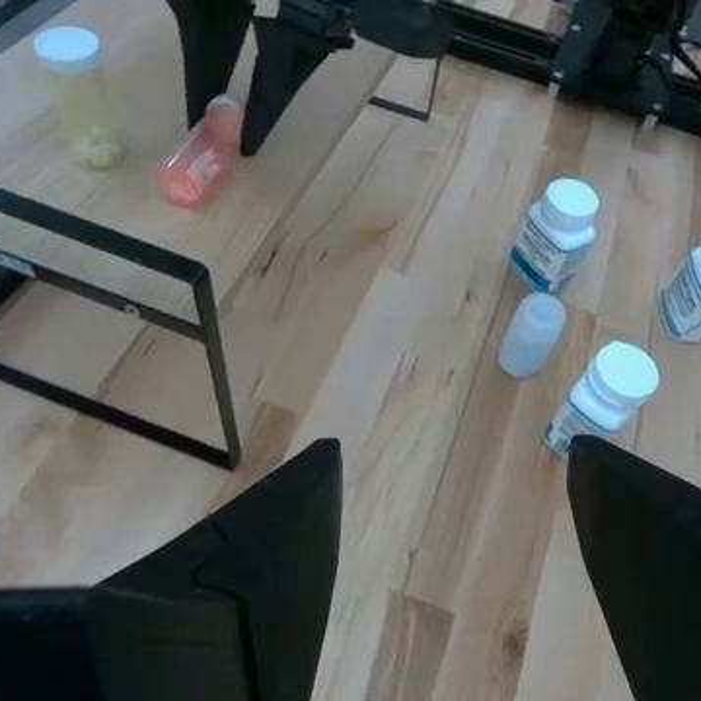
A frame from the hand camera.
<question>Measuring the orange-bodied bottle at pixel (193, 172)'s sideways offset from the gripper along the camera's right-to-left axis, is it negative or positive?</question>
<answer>positive</answer>
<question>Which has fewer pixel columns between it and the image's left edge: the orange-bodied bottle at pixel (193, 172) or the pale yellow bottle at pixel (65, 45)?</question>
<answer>the pale yellow bottle</answer>
